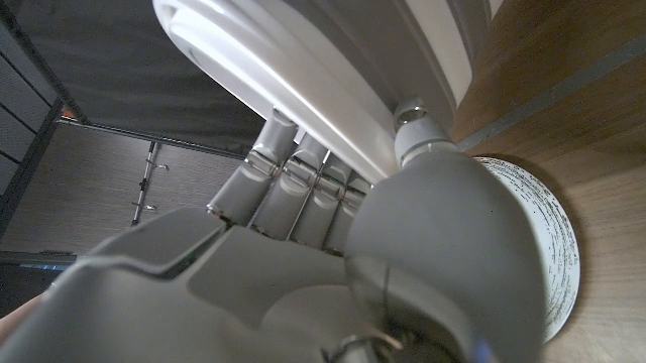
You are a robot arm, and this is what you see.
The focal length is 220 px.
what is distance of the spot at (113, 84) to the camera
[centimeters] ~57 cm
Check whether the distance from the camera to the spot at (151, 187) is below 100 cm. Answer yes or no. no
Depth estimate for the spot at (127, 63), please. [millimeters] ~525 mm
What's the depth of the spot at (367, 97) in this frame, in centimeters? ~10 cm
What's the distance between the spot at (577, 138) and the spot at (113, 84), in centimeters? ~91 cm
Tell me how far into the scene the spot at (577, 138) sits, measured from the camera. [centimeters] ~26 cm
